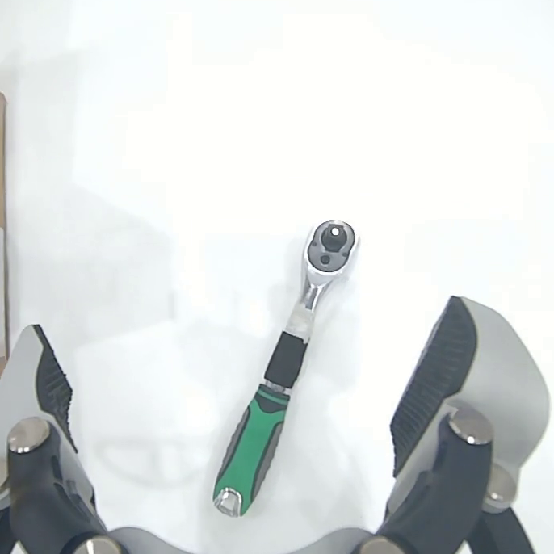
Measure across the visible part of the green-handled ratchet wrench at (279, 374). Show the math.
Physical size: about 19.3 cm
Edge pixels: (224, 513), (341, 221)
Apparent size = sqrt((341 - 224)^2 + (513 - 221)^2) = 315 px
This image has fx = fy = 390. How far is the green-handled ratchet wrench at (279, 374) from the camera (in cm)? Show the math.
Depth = focal length * physical size / apparent size = 390 * 19.3 / 315 = 23.9 cm
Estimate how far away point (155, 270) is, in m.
0.281
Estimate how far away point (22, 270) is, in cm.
29.9
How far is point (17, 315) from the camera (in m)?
0.298
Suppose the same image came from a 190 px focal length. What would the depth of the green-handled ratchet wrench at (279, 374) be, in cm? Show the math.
Depth = focal length * physical size / apparent size = 190 * 19.3 / 315 = 11.6 cm
